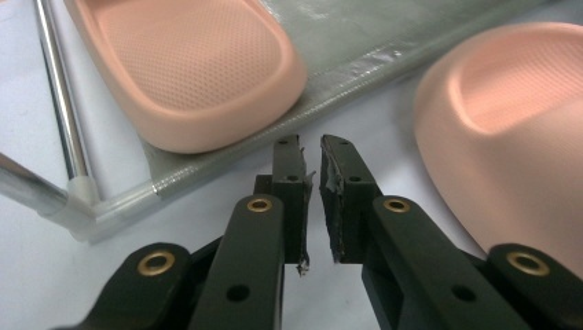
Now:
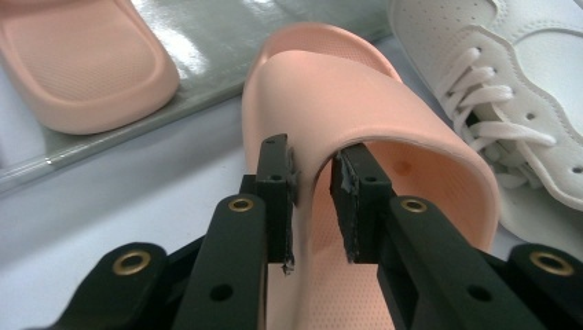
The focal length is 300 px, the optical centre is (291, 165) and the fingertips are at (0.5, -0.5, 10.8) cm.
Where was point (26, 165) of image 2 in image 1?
[132, 196]
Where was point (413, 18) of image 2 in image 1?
out of view
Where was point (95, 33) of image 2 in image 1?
[201, 17]
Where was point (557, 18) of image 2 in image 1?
out of view
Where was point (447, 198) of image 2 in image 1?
out of view
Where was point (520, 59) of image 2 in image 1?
out of view
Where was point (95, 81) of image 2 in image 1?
[209, 81]
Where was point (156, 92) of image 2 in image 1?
[282, 92]
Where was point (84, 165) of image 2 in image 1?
[195, 192]
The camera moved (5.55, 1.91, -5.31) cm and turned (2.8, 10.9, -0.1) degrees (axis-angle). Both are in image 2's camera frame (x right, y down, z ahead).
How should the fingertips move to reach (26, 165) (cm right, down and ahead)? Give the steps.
Same point in image 1: (132, 196)
Lens distortion: small
With the camera's turn undone = (132, 196) rotated by (-2.8, -10.9, 0.1) degrees = (48, 216)
Parallax in y = 216 - 165 = 51 px
Pixels from centre = 216 - 165 = 51 px
Depth = (focal length * move down - pixels from centre * move ahead) / parallax = (300 * 1.91 - 51 * (-5.31)) / 51 = (573 - (-270.81)) / 51 = 843.81 / 51 = 16.5 cm
Right of the camera: about -14.8 cm
Down from the camera: about 0.0 cm
Offset = (right, down, depth) - fingertips = (-14.8, 0.0, 16.5) - (0.5, -0.5, 10.8) = (-15.3, 0.5, 5.7) cm
Is that point where the fingertips would close? no
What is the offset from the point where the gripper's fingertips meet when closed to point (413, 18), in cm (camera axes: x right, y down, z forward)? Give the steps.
Same point in image 1: out of view, so can't triangulate
Depth: about 20.5 cm
Right of the camera = (x - centre x) * depth / focal length = (413 - 291) * 20.5 / 300 = 8.3 cm
Down from the camera = (y - centre y) * depth / focal length = (18 - 165) * 20.5 / 300 = -10.0 cm
Offset = (right, down, depth) - fingertips = (8.3, -10.0, 20.5) - (0.5, -0.5, 10.8) = (7.8, -9.5, 9.7) cm
Is that point where the fingertips would close? no
